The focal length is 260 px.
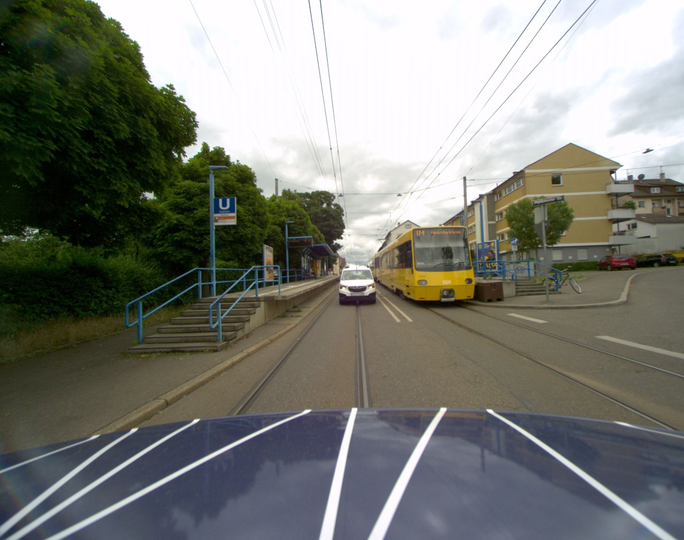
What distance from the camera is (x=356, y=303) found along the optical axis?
13607 millimetres

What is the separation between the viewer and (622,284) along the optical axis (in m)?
13.4

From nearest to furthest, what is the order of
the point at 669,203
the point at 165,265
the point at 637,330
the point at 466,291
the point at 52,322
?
the point at 637,330 < the point at 52,322 < the point at 466,291 < the point at 165,265 < the point at 669,203

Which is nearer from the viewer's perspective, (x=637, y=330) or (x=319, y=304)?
(x=637, y=330)

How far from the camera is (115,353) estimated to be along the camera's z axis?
608 cm

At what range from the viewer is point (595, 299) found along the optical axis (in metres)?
9.54

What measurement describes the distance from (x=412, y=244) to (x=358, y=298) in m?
3.40

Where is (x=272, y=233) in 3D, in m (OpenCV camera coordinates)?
(-4.36, -2.30, 16.90)

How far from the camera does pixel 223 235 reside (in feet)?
36.3

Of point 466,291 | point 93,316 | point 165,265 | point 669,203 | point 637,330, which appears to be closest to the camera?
point 637,330

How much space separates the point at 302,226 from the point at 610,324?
1745 centimetres

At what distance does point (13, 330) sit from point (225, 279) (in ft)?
29.1

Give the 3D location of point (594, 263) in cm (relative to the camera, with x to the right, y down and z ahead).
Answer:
(2680, -70, 2654)

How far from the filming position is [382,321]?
28.0 ft

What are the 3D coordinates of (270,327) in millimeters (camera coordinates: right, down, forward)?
(-2161, 1760, 8154)

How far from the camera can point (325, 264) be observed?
3986 cm

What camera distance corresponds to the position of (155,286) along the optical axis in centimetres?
1024

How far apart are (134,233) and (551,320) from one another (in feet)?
38.7

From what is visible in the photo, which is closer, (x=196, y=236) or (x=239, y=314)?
(x=239, y=314)

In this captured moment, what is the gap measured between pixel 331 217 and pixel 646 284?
35958mm

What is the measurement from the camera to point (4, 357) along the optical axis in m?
5.44

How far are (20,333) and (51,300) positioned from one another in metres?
1.02

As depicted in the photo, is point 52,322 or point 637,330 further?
point 52,322
